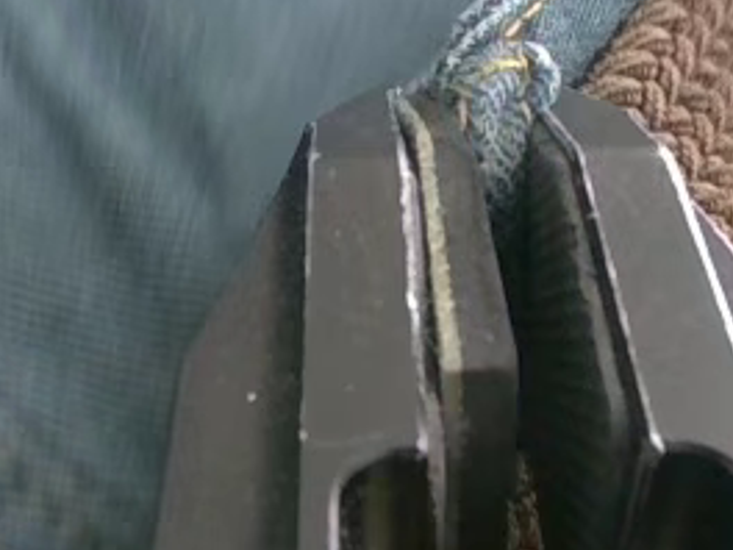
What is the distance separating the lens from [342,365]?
6.0 cm

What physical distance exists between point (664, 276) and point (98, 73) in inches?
2.43

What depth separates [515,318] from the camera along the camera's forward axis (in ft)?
0.249

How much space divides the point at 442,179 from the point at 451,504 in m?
0.021

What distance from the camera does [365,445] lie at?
0.057 metres

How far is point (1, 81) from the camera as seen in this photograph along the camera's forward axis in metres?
0.098

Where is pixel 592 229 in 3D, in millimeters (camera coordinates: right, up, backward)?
(14, 3, -68)

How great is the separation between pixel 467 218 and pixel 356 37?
60 millimetres

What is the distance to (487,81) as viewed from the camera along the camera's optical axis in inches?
3.35

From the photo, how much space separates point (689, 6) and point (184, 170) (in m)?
0.055

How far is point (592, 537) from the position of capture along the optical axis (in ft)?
0.211

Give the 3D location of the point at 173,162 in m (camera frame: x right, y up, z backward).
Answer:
(-0.019, 0.011, -0.104)

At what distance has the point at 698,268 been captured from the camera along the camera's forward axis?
0.066 metres

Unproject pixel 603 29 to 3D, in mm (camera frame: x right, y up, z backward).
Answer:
(24, 25, -108)

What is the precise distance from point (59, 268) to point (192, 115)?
0.022 metres

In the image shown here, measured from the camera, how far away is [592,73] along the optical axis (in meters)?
0.104

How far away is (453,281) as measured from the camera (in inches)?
2.61

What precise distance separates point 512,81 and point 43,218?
0.139 feet
